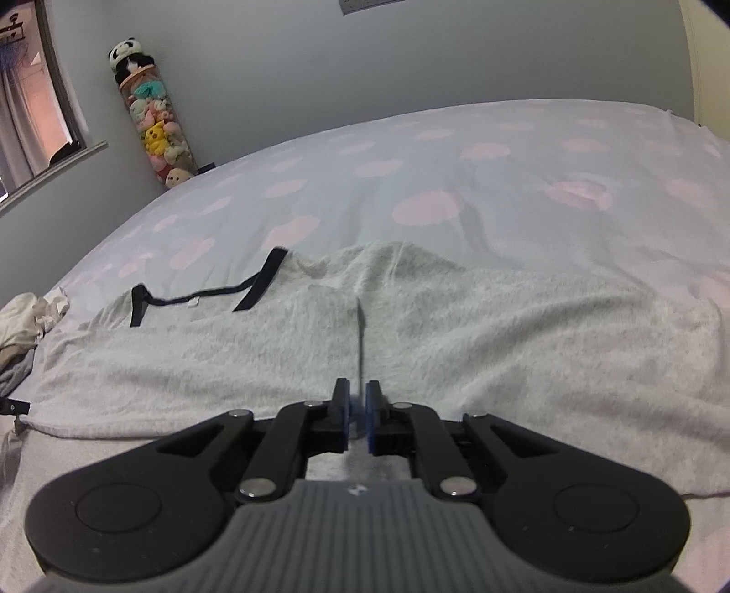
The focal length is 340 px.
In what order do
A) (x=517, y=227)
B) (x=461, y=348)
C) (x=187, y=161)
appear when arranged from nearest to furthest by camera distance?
(x=461, y=348) < (x=517, y=227) < (x=187, y=161)

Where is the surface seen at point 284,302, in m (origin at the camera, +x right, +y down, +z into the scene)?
(-0.057, -0.003, 0.239)

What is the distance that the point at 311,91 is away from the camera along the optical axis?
4.712ft

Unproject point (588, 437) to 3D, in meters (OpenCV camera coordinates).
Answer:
(0.095, 0.055, 0.114)

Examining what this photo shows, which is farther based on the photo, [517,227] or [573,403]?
[517,227]

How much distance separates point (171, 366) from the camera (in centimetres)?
22.4

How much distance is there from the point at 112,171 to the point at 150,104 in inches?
17.56

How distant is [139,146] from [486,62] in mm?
1971

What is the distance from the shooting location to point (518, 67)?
3.752 ft

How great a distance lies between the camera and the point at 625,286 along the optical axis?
167 millimetres

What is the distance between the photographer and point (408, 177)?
0.394 m

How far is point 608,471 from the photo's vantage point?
51 millimetres

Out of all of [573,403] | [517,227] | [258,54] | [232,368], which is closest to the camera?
[573,403]

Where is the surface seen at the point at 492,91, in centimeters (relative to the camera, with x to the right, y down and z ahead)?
(57.9, -98.2, 124.9)

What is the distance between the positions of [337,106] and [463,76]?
0.623 meters

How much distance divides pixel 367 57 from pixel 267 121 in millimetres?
632

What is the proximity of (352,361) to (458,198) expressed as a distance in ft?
0.700

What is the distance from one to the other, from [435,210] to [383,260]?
0.351 ft

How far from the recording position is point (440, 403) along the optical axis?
0.494 ft

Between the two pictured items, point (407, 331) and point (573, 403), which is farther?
point (407, 331)

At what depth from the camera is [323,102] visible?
1.464m

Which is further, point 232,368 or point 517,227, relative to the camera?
point 517,227

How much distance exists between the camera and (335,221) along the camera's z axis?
1.129 ft
